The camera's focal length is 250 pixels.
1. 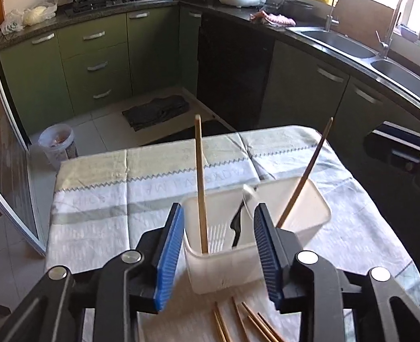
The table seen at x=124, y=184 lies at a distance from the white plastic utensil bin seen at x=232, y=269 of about 11 inches.
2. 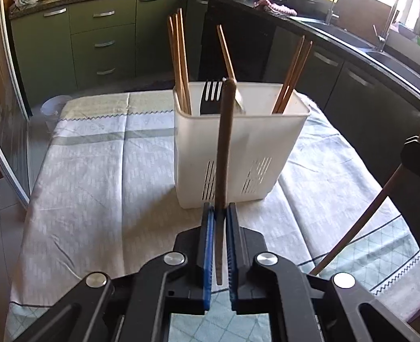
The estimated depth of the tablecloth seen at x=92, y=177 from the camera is 14 inches.
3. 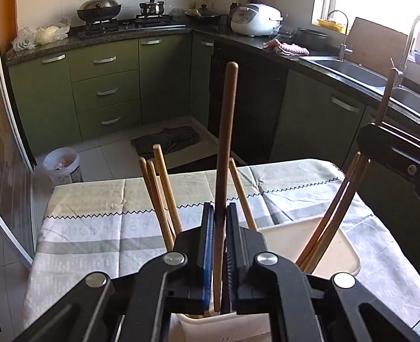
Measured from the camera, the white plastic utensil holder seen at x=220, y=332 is 7 inches away.
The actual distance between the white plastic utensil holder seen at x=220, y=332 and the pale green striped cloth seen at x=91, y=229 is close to 11 inches.
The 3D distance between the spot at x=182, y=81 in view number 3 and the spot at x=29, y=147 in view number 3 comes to 48 inches.
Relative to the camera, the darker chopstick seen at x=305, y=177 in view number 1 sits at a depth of 10 inches.
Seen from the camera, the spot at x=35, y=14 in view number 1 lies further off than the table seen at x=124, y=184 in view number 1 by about 24 inches.
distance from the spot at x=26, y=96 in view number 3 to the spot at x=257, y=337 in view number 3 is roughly 64 inches
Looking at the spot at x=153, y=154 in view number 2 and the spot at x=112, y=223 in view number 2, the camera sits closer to the spot at x=112, y=223 in view number 2.
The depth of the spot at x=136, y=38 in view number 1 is 57 inches.
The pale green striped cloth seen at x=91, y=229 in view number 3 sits 14 inches from the camera.
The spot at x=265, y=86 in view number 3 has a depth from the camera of 46 inches.
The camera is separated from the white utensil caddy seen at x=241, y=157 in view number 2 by 11 inches.
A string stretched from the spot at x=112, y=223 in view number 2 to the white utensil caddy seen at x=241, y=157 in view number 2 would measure 7 inches.
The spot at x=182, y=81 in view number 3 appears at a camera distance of 69 inches.
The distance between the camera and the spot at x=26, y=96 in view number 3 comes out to 46 inches.
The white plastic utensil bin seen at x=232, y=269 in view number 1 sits 9 inches from the camera.
